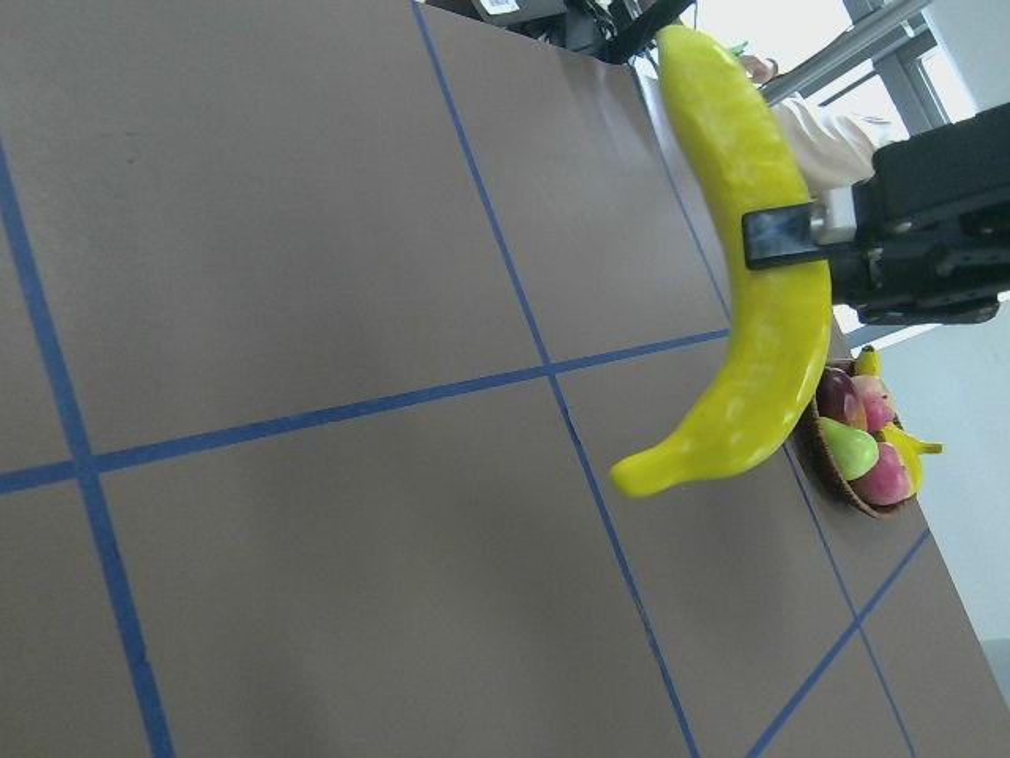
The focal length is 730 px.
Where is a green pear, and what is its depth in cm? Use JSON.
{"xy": [854, 449], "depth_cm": 94.7}
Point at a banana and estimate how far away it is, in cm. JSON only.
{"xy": [742, 158], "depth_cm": 29.0}
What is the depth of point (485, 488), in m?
0.565
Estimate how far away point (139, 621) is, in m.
0.371
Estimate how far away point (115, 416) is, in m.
0.398
